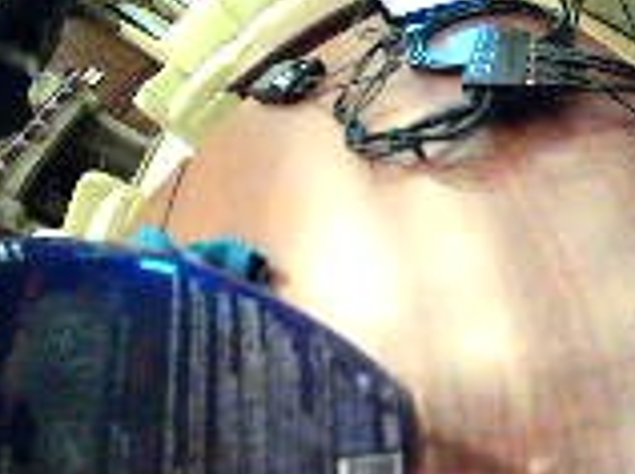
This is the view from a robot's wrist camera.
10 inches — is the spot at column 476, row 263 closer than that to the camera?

Yes

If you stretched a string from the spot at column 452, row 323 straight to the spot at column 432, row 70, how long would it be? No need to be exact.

10 inches

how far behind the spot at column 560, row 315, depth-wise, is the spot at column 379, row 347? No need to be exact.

2 inches

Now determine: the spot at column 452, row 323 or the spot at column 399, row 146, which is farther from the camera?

The spot at column 399, row 146

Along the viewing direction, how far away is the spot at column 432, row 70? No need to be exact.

11 inches

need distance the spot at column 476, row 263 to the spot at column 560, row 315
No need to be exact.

2 inches

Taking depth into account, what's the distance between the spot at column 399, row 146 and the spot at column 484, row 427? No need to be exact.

7 inches

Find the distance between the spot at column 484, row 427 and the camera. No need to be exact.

5 inches

